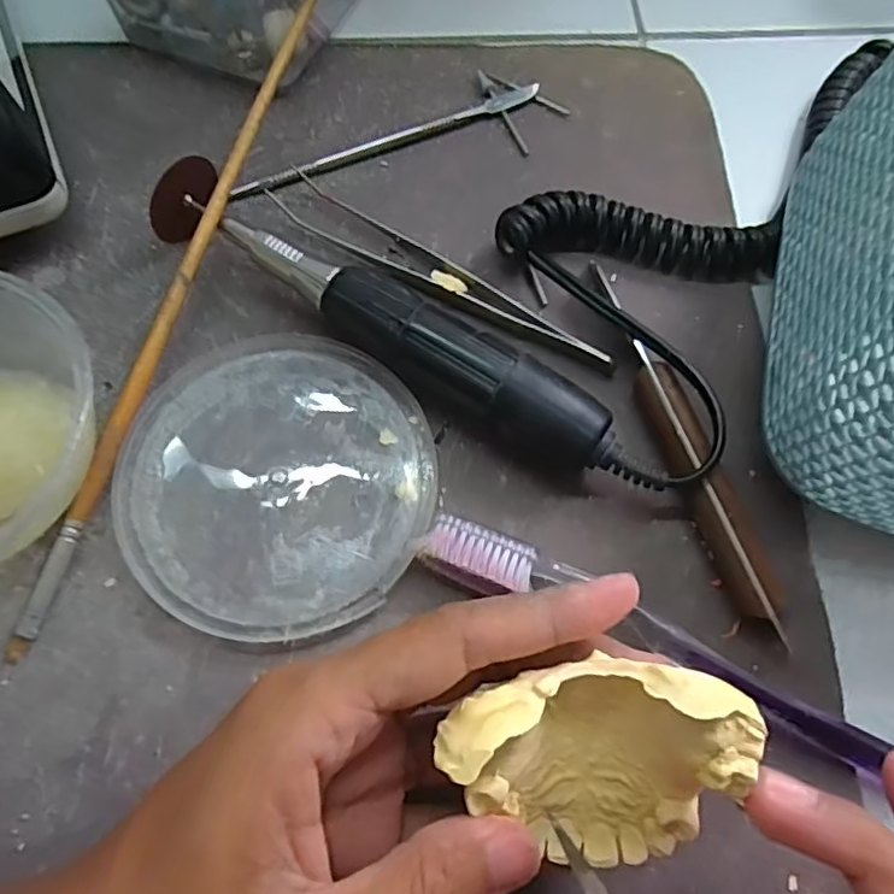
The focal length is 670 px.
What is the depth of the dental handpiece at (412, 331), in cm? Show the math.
Opposite edges: (159, 177), (612, 452)
Real size across the view ≈ 18.7 cm
Size in pixels = √((612 - 159)² + (452 - 177)²) = 530 px
Distance from the camera = focal length × real size / size in pixels = 670 × 18.7 / 530 = 23.6 cm
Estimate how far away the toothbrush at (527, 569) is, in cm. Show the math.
Opposite edges: (428, 533), (891, 750)
Real size across the view ≈ 15.8 cm
Size in pixels = √((891 - 428)² + (750 - 533)²) = 511 px
Distance from the camera = focal length × real size / size in pixels = 670 × 15.8 / 511 = 20.7 cm
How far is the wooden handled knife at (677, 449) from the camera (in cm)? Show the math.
Opposite edges: (598, 263), (766, 622)
Real size across the view ≈ 13.7 cm
Size in pixels = √((766 - 598)² + (622 - 263)²) = 396 px
Distance from the camera = focal length × real size / size in pixels = 670 × 13.7 / 396 = 23.2 cm
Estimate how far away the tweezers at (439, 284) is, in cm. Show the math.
Opposite edges: (294, 172), (614, 365)
Real size across the view ≈ 14.3 cm
Size in pixels = √((614 - 294)² + (365 - 172)²) = 374 px
Distance from the camera = focal length × real size / size in pixels = 670 × 14.3 / 374 = 25.6 cm
